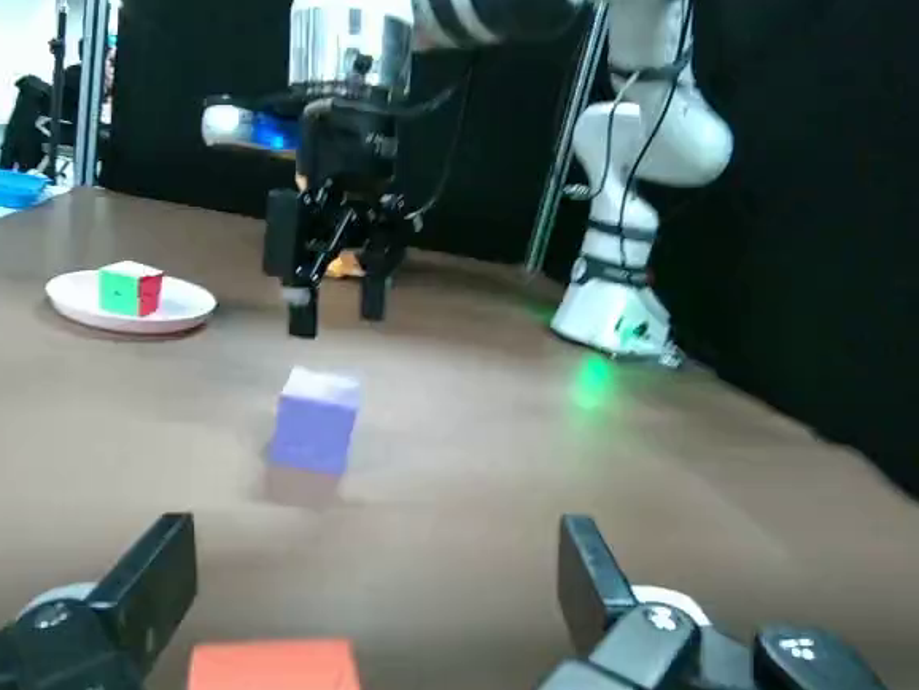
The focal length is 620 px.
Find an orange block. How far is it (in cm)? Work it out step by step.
Position in the image: (275, 673)
Opposite edges: (188, 667), (358, 667)
Size in the image = 358 - 188 = 170 px
Physical size ≈ 6.4 cm
Depth = focal length · physical size / size in the image = 620 · 6.4 / 170 = 23.3 cm
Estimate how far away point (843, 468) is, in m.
0.747
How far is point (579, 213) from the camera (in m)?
1.568
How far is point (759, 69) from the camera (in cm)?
98.4
